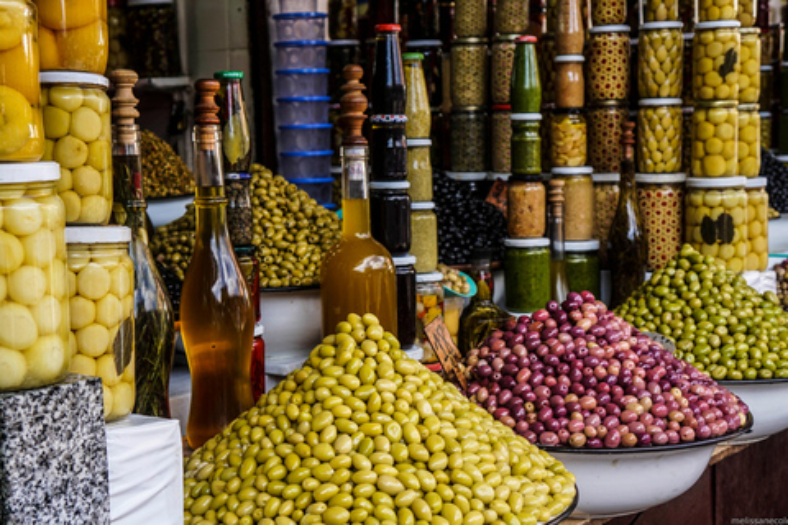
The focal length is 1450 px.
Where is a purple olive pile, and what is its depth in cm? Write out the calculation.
Position in the image: (593, 381)
Edge pixels: (468, 355), (744, 414)
Size in the image = sqrt((744 - 468)**2 + (414 - 355)**2) = 282 px
Real size ~ 36.2 cm
Depth = focal length * real size / size in the image = 1450 * 36.2 / 282 = 186.1 cm
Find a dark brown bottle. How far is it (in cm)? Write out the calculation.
Position in the image: (627, 230)
Edge pixels: (623, 302), (629, 122)
Size in the image = sqrt((629 - 623)**2 + (302 - 122)**2) = 180 px
Real size ~ 32.1 cm
Depth = focal length * real size / size in the image = 1450 * 32.1 / 180 = 258.6 cm
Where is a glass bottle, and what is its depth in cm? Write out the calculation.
Position in the image: (214, 291)
Edge pixels: (207, 81), (217, 432)
Size in the image = sqrt((217 - 207)**2 + (432 - 81)**2) = 351 px
Real size ~ 41.2 cm
Depth = focal length * real size / size in the image = 1450 * 41.2 / 351 = 170.2 cm
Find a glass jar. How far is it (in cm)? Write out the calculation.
Position in the image: (104, 312)
Edge pixels: (96, 228), (114, 419)
Size in the image = sqrt((114 - 96)**2 + (419 - 228)**2) = 192 px
Real size ~ 17.4 cm
Depth = focal length * real size / size in the image = 1450 * 17.4 / 192 = 131.4 cm
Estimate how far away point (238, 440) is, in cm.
159.8
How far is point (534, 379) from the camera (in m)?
1.848
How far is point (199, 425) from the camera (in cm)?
172.9
